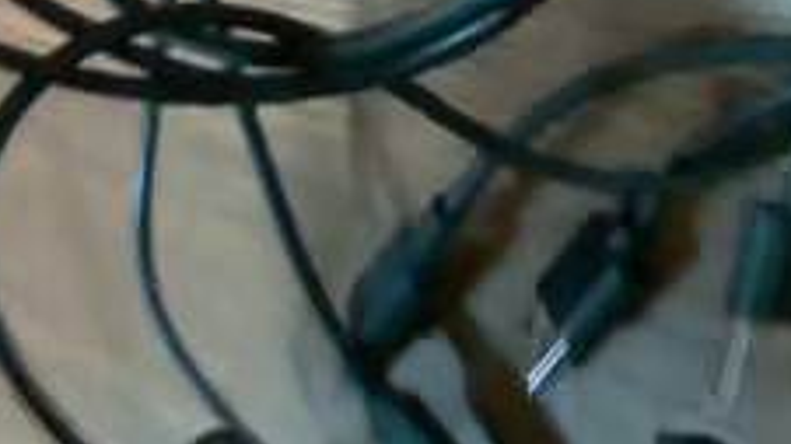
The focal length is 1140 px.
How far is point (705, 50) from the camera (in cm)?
17.7
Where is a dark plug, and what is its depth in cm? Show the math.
Location: (603, 263)
Opposite edges: (552, 266), (624, 320)
Size in the image = √((624 - 552)² + (320 - 266)²) = 90 px
True size ≈ 1.5 cm
Distance from the camera = focal length × true size / size in the image = 1140 × 1.5 / 90 = 19.0 cm
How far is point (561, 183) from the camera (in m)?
0.195
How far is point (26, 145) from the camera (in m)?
0.316
